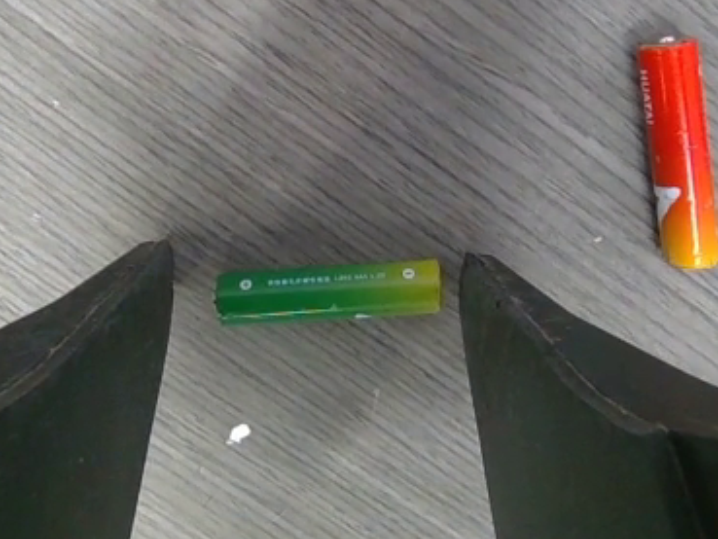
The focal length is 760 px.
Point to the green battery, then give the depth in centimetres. (329, 288), 14.6 cm
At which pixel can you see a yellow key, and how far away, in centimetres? no yellow key in this image
